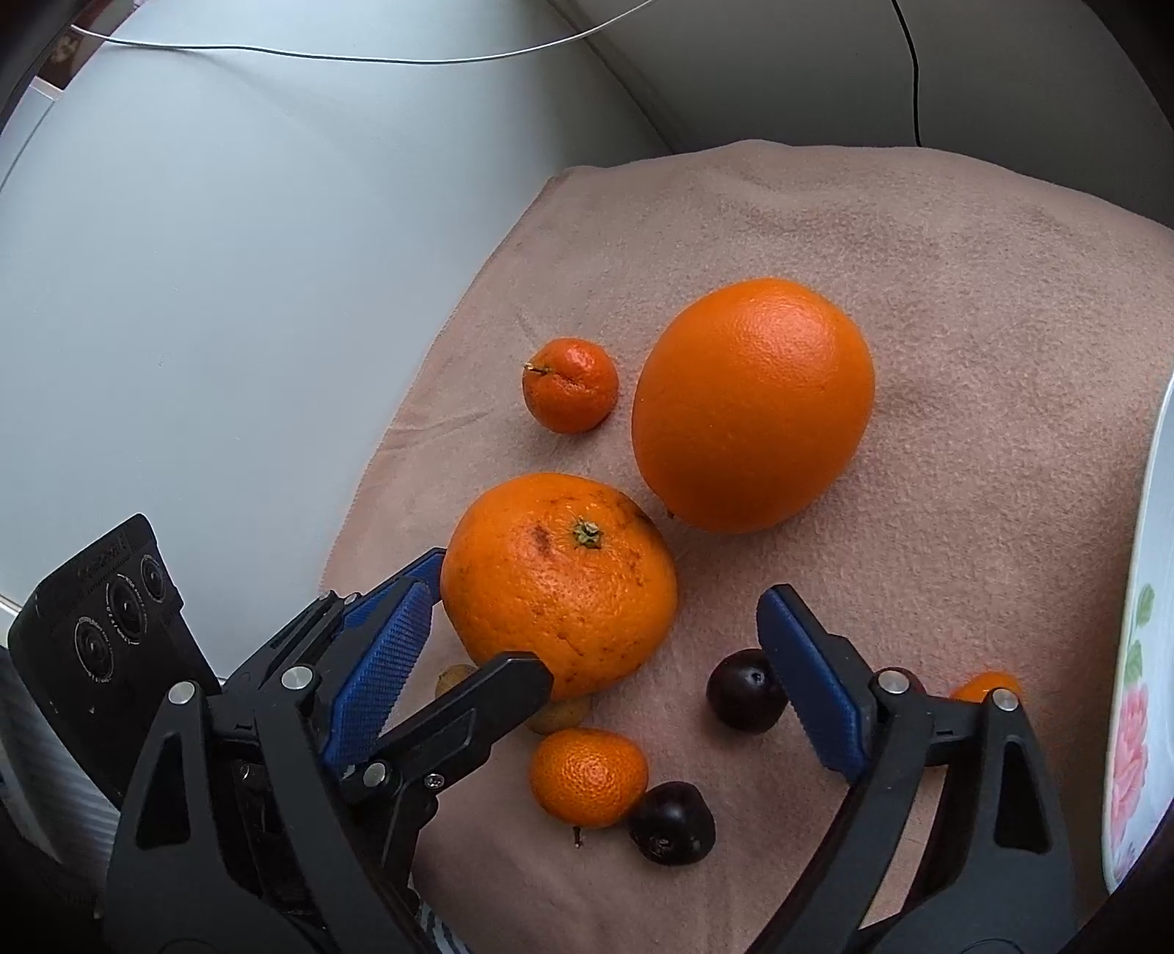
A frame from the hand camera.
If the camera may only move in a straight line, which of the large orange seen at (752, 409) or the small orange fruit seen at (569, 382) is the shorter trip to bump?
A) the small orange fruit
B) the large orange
B
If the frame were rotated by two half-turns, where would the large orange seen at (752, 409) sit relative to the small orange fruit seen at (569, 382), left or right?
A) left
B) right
B
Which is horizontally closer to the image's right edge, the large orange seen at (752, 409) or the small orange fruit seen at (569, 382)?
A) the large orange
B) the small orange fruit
A
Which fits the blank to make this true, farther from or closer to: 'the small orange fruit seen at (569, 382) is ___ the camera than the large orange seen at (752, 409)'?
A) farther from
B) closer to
A
